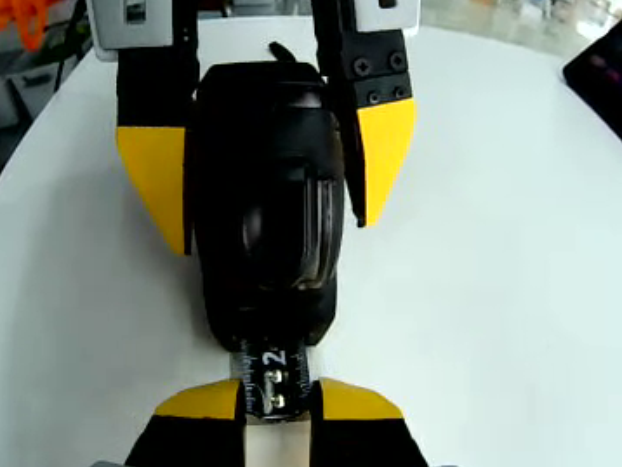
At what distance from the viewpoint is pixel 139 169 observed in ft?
0.34

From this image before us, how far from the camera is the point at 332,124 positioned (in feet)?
0.34

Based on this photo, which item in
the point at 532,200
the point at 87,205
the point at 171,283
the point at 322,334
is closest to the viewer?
the point at 322,334

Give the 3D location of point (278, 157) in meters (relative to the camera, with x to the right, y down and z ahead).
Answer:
(-0.008, -0.020, 0.095)

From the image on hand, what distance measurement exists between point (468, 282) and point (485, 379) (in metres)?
0.05

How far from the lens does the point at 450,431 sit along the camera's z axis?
0.395ft

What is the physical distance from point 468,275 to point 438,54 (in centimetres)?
26.4

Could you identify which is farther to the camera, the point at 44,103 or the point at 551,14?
the point at 551,14

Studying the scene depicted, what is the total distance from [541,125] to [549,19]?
4074 millimetres

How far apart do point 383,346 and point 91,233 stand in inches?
5.82

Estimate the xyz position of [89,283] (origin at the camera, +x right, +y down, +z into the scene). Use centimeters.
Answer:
(-9.9, 2.5, 14.5)

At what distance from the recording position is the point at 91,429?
107mm

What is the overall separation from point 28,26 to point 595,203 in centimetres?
114.3

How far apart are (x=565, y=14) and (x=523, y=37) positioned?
1.57m

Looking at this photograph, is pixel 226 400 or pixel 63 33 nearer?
pixel 226 400

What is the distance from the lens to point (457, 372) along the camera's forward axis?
0.14 m

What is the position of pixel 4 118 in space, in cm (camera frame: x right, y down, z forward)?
(-120.4, -42.9, 103.2)

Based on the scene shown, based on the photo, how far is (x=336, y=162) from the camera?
0.10m

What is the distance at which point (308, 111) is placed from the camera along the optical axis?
99 millimetres

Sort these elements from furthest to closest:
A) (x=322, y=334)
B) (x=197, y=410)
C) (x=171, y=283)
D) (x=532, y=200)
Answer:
(x=532, y=200) → (x=171, y=283) → (x=322, y=334) → (x=197, y=410)

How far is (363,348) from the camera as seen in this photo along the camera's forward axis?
14.1 centimetres

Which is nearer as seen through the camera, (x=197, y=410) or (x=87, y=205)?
(x=197, y=410)

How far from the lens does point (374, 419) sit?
0.08m
